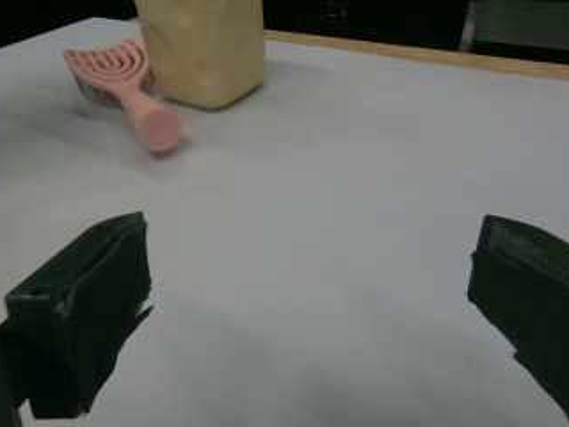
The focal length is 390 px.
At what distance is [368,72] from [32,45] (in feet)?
1.512

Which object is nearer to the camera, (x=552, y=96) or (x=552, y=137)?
(x=552, y=137)

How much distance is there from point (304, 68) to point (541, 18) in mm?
1422

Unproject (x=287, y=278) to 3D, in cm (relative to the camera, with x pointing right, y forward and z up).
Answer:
(0.1, 18.8, -3.2)

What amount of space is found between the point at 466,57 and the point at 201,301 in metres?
0.416

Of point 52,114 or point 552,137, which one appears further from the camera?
point 52,114

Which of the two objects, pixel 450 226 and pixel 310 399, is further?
pixel 450 226

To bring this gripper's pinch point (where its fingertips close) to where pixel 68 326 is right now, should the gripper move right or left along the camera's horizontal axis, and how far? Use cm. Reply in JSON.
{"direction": "left", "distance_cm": 3.8}

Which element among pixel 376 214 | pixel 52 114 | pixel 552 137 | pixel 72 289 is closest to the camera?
pixel 72 289

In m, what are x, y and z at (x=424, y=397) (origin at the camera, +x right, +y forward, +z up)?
(0.051, 0.143, -0.068)

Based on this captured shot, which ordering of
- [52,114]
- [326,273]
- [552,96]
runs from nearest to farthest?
[326,273] < [552,96] < [52,114]

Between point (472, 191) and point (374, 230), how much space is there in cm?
6.9

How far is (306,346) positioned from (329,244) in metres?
0.060

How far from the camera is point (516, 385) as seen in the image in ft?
0.476

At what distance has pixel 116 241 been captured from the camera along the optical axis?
75 millimetres

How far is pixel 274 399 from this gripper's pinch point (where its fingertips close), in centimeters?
7.2

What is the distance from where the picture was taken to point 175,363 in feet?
0.517

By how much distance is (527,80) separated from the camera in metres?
0.342

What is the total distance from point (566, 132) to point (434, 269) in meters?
0.171

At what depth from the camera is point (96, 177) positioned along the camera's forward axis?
0.264m

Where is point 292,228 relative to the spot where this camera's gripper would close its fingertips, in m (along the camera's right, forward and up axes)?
(0.000, 0.102, -0.002)

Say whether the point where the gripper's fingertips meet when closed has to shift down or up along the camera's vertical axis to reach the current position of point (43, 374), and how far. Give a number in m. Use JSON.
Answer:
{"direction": "down", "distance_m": 0.020}

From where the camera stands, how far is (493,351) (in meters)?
0.155

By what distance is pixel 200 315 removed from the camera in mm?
174

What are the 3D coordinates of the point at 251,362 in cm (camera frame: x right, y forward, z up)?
(-1.3, 15.7, -6.0)

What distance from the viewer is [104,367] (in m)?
0.071

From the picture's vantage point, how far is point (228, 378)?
0.152 meters
